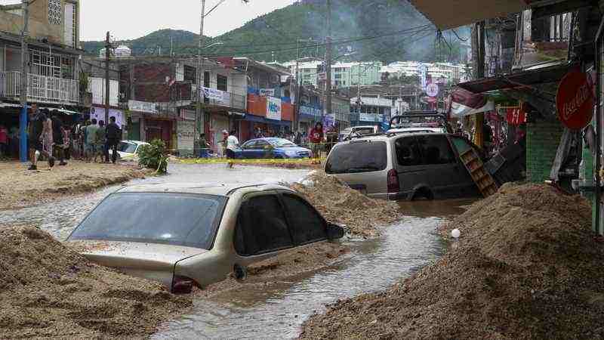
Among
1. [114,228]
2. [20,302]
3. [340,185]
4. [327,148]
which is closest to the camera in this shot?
[20,302]

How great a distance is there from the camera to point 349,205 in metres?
11.7

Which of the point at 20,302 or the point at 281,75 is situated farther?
the point at 281,75

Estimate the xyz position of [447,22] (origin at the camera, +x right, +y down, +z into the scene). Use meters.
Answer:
(1.67, -1.69, 8.02)

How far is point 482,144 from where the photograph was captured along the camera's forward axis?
24.4m

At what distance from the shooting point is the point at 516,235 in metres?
5.39

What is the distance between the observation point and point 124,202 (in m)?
6.14

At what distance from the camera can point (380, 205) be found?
12336 millimetres

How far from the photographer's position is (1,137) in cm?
3148

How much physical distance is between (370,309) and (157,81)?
2037 inches

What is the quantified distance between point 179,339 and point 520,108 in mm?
15911

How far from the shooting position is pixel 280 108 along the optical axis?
67.4m

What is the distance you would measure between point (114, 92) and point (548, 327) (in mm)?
48438

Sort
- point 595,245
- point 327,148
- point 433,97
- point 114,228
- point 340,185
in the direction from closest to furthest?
point 595,245
point 114,228
point 340,185
point 327,148
point 433,97

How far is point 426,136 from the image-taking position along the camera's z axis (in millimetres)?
14047

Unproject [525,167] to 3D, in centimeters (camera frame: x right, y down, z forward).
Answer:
(525, -6, 1645)

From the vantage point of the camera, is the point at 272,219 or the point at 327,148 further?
the point at 327,148

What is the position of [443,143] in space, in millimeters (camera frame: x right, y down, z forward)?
(2914, -552, 14398)

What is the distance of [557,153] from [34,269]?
11343 millimetres

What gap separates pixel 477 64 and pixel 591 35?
13799mm

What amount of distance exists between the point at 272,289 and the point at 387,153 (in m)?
7.90

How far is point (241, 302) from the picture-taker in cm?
516

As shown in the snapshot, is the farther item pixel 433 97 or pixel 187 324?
pixel 433 97
